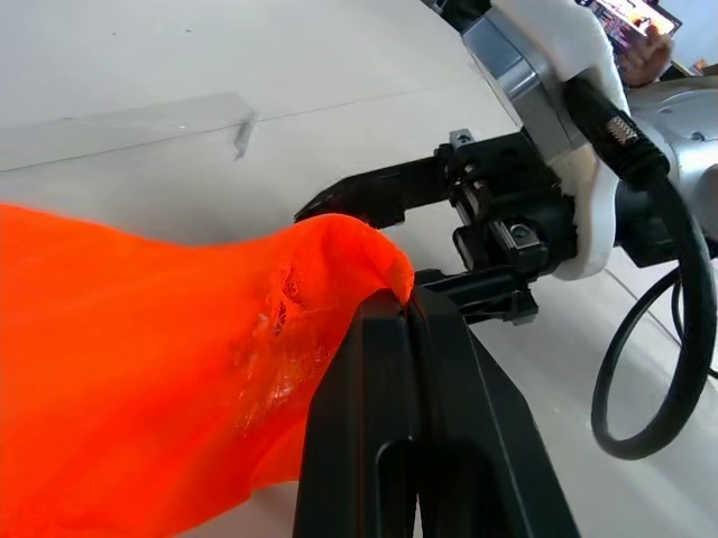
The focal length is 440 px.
**Find which of the surface at (695, 222) and the surface at (60, 172) lies farther from the camera.**
the surface at (60, 172)

**I'd like to know how much farther the surface at (311, 130) is than the surface at (548, 66) from where the camera is.**
around 0.19 m

**Distance of the surface at (509, 87) from the lens?**
around 0.12 m

**Can you measure the surface at (401, 284) to the surface at (509, 87)?**
around 0.07 m

**In terms of depth, which comes first from the camera: the surface at (485, 376) or the surface at (401, 284)?**
the surface at (485, 376)

**how far is it the surface at (695, 222) to the surface at (311, 130)**
around 0.25 m

